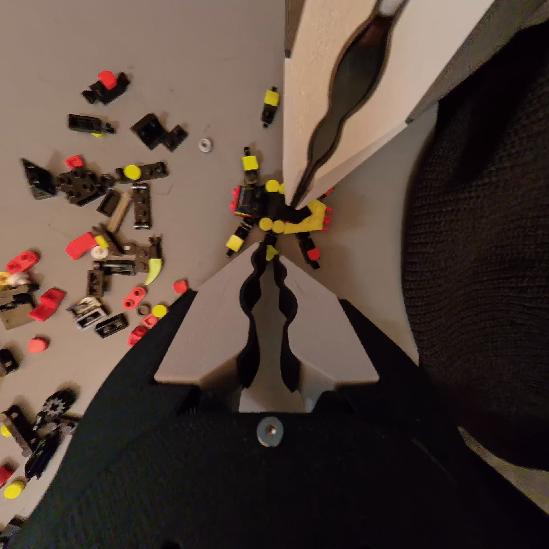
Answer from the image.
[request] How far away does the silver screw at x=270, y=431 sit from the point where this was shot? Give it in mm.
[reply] About 52 mm
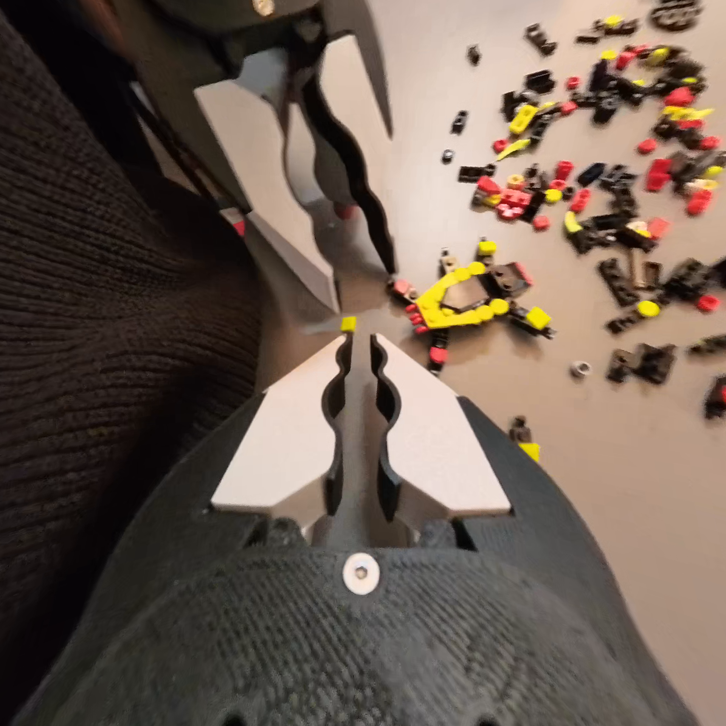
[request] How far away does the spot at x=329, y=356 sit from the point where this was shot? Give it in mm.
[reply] About 112 mm
